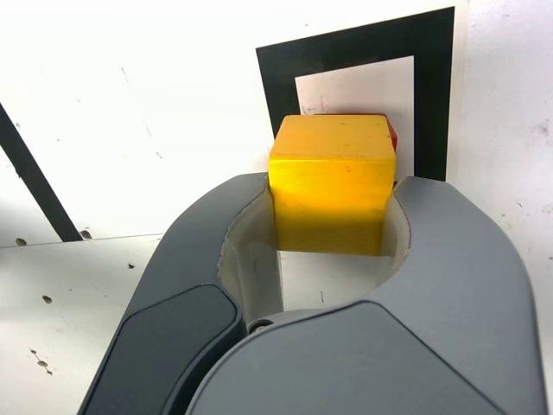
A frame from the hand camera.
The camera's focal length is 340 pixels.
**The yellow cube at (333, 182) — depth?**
about 0.106 m

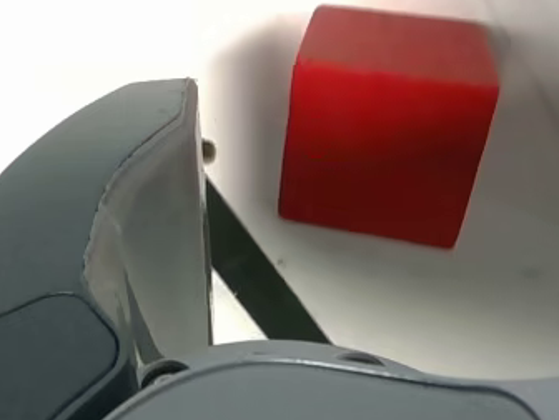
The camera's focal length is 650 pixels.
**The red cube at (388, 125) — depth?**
about 0.135 m

